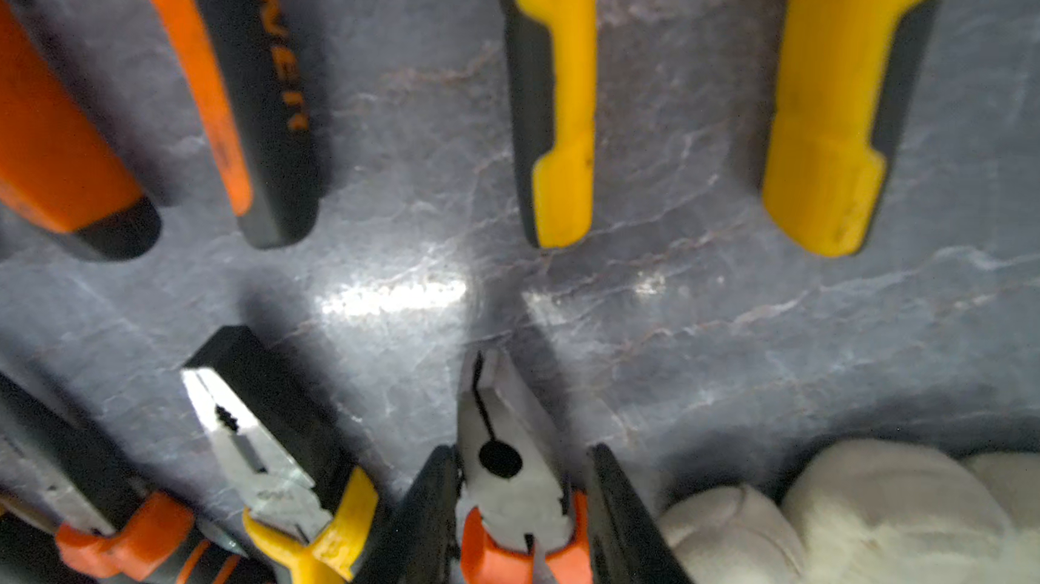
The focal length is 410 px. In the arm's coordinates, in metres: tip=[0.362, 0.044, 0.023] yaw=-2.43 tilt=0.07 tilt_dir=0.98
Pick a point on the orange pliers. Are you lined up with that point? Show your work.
Orange pliers: at (514, 492)
Spot straight below the gripper: (518, 473)
Gap right in the picture ≈ -0.001 m
Gap up in the picture ≈ -0.002 m
Picture right, in the arm's axes = (cos(yaw), sin(yaw)) = (cos(-2.43), sin(-2.43)) = (-0.757, -0.653)
Picture up, in the arm's axes = (-sin(yaw), cos(yaw)) = (0.653, -0.757)
Move = gap right × picture right + gap up × picture up = -0.001 × (-0.757, -0.653) + (-0.002) × (0.653, -0.757) = (-0.001, 0.002) m
New position = tip + move = (0.362, 0.044) + (-0.001, 0.002) = (0.361, 0.046) m
Length of the move = √((-0.001)² + 0.002²) = 0.002 m
Lined up (within 0.02 m)? 0.002 < 0.02, so yes
